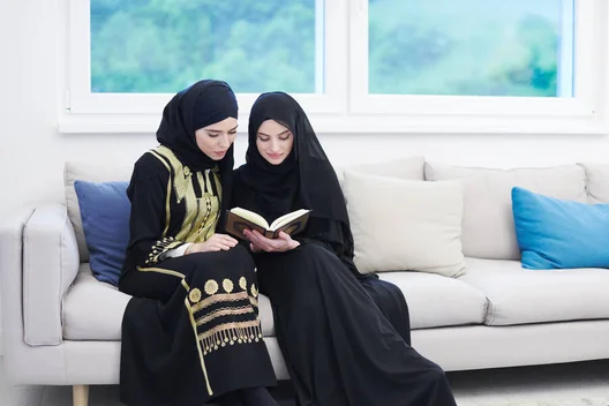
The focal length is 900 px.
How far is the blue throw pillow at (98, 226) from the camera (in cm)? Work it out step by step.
Endpoints: (102, 182), (112, 285)
Actual size ≈ 35.8 cm
Size in pixels = √((112 − 102)² + (285 − 182)²) = 103 px
Distance = focal length × actual size ÷ size in pixels = 900 × 35.8 ÷ 103 = 312.8 cm
